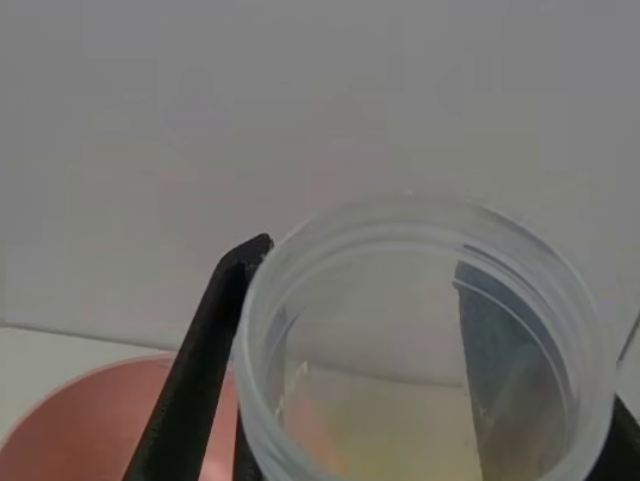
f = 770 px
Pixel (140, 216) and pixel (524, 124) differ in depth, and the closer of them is pixel (524, 124).
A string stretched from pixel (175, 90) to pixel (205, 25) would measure 3.5cm.
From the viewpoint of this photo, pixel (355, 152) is 36.2cm away.
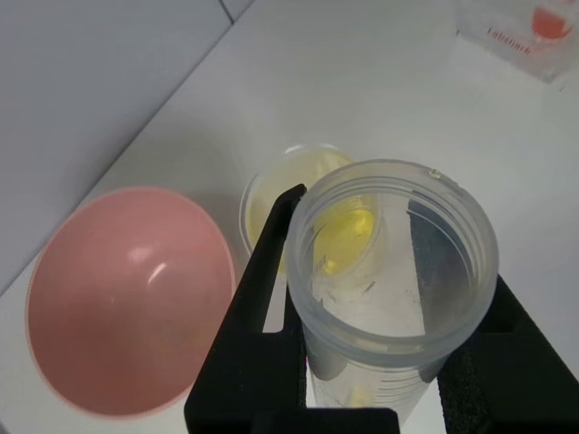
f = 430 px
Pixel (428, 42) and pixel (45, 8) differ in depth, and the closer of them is pixel (45, 8).
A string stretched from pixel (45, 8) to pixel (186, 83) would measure 14.0cm.
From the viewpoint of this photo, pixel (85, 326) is 32.9cm away.
